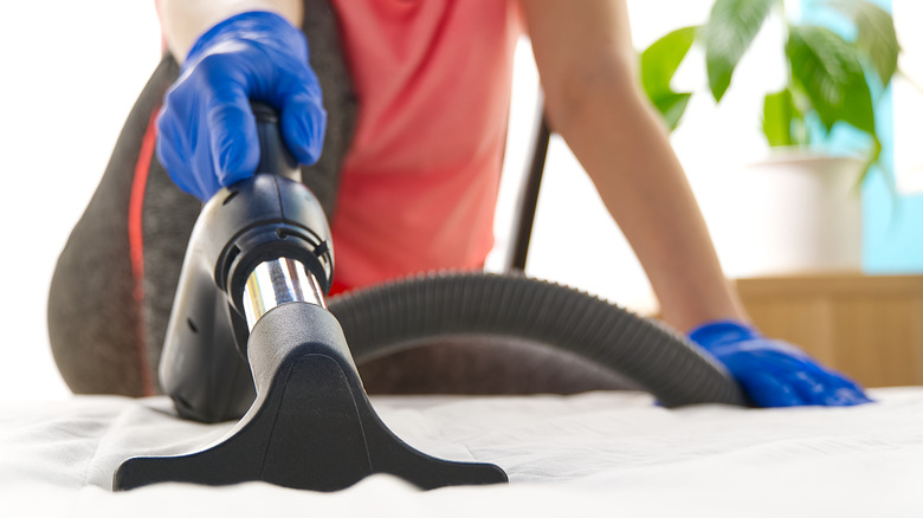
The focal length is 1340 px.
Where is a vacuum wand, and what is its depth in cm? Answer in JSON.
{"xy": [277, 350], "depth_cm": 61.4}
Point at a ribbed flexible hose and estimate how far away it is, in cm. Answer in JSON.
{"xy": [533, 322], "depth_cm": 88.3}
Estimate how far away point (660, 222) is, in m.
1.186
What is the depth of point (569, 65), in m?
1.251
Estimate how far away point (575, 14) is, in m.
1.243
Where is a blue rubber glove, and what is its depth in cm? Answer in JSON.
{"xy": [226, 95], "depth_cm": 76.9}
